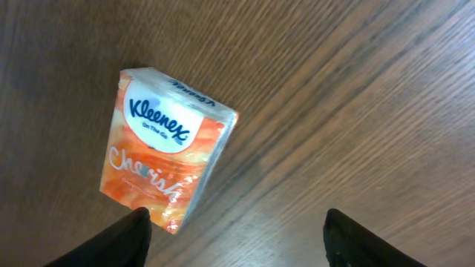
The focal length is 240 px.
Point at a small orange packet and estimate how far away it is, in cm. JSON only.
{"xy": [172, 126], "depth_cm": 10.6}
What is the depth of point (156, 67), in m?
0.129
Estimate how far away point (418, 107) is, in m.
0.108
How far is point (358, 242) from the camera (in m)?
0.069
